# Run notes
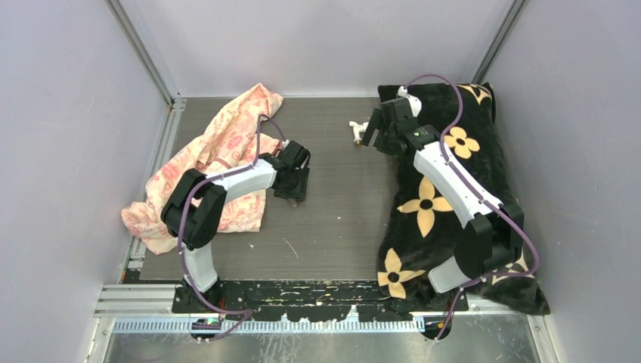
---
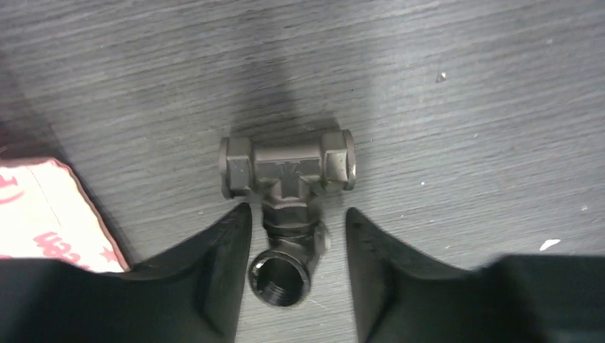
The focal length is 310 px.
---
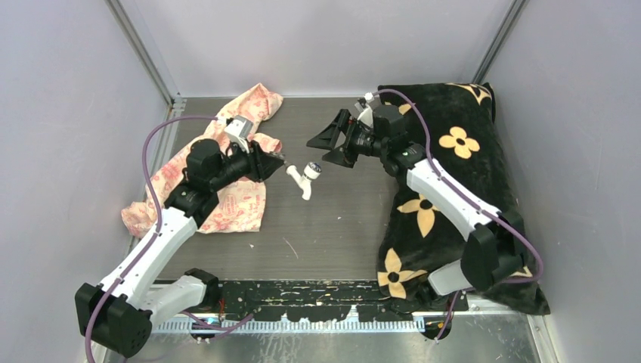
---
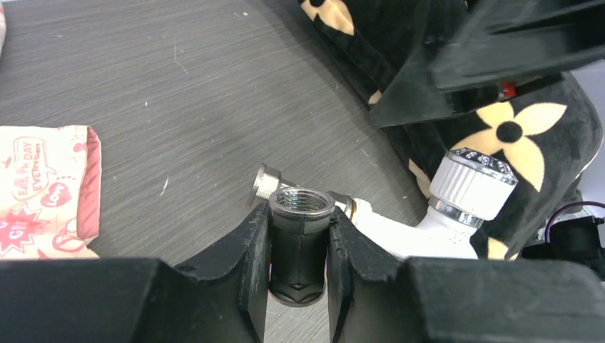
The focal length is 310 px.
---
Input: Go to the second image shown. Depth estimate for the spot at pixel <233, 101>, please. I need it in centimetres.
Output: Roughly 12.9 cm from the viewpoint.
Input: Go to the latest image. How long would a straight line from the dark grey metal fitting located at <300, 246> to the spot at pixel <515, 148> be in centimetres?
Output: They're about 42.2 cm apart.
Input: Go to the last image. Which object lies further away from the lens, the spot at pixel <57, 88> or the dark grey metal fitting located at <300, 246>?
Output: The spot at pixel <57, 88> is further away.
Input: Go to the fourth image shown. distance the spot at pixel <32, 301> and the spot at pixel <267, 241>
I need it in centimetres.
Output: Straight line: 9.4 cm.
